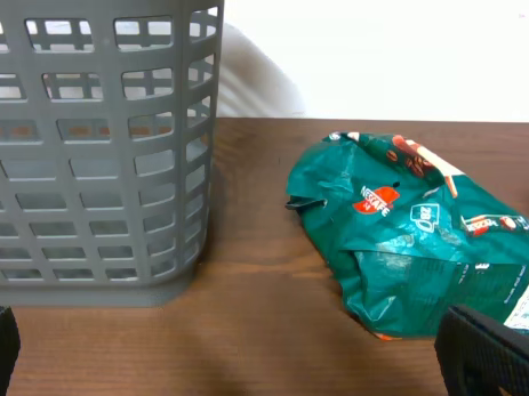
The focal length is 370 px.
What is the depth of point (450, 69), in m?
0.57
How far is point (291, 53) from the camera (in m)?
0.56
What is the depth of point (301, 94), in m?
0.60
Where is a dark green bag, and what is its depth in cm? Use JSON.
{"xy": [426, 247], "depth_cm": 23.5}
